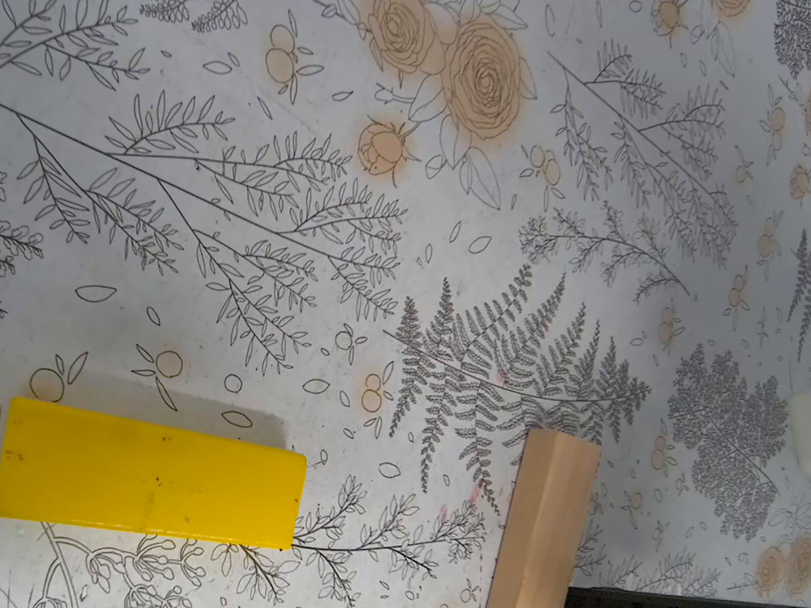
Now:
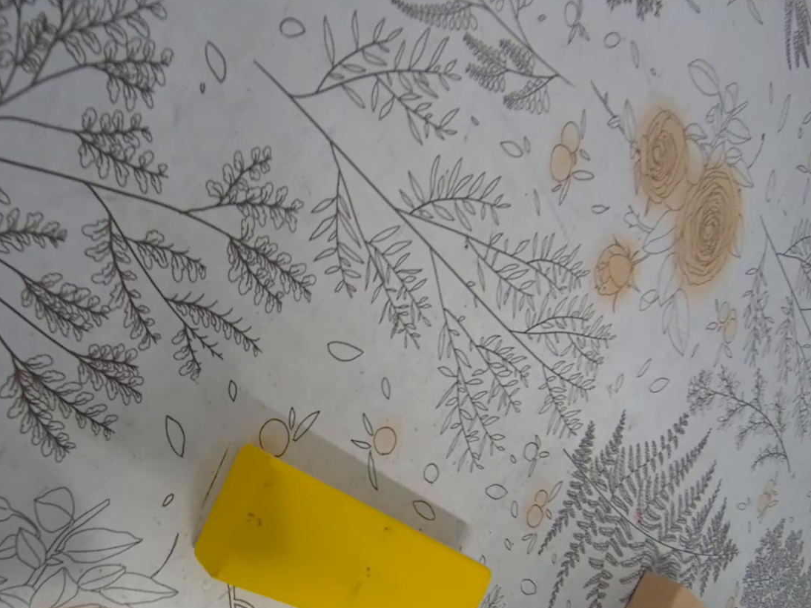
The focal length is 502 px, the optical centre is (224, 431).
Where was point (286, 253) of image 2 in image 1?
[4, 221]
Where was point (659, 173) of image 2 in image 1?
[403, 44]
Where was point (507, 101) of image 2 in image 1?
[196, 26]
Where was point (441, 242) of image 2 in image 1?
[168, 170]
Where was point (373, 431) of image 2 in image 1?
[154, 358]
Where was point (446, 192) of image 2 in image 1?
[157, 125]
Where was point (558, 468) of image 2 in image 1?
[384, 350]
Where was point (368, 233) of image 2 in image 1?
[84, 182]
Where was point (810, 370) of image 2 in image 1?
[677, 187]
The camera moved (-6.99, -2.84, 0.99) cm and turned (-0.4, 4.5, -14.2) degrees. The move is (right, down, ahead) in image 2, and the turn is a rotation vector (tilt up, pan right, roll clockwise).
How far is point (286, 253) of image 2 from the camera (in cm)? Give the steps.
In image 1: (4, 221)
Lens distortion: small, but non-square pixels can throw off triangulation
Depth ≈ 12.1 cm
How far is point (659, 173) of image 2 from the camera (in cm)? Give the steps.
In image 1: (403, 44)
Lens distortion: small, but non-square pixels can throw off triangulation
Depth ≈ 17.1 cm
